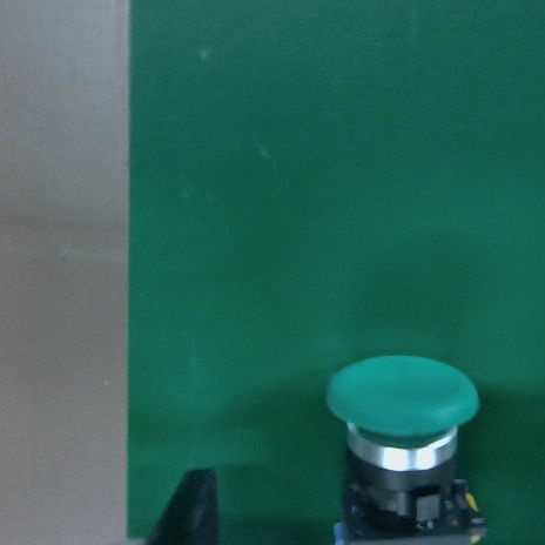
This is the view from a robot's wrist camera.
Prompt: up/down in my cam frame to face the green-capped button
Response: up

